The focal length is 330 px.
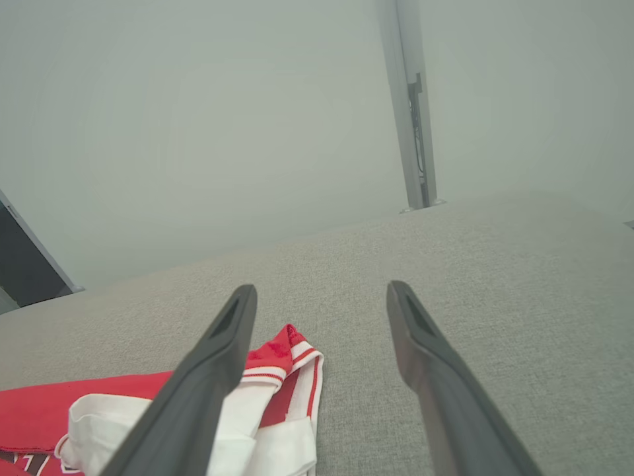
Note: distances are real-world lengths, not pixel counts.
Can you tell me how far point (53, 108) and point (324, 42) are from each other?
591mm

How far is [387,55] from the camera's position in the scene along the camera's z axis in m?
0.633

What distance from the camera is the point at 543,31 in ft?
1.968

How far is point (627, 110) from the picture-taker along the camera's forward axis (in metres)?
0.649

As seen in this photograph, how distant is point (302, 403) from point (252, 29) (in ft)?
2.140

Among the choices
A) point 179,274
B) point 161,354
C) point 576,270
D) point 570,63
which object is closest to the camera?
point 576,270

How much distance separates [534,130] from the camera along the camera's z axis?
67.7 centimetres

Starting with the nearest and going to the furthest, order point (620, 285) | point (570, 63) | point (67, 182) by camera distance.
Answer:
point (620, 285) < point (570, 63) < point (67, 182)

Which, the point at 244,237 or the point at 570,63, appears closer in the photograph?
the point at 570,63

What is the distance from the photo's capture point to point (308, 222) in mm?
798

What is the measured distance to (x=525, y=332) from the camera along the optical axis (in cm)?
22.7

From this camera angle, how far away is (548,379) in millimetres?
193

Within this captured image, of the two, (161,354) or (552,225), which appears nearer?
(161,354)

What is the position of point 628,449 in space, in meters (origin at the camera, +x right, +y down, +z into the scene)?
(0.160, 0.108, 0.151)

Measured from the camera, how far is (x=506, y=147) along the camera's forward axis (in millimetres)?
696

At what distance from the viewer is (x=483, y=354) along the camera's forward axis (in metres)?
0.219

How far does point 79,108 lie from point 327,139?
0.530m

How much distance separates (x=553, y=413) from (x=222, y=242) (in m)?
0.770

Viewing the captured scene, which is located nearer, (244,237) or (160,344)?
(160,344)

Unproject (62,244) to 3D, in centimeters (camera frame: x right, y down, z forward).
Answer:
(-69.2, 1.9, 87.4)

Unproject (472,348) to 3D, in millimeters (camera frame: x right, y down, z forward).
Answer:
(110, 78, 226)

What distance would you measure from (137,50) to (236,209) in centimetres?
36.1

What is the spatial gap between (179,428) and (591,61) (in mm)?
859
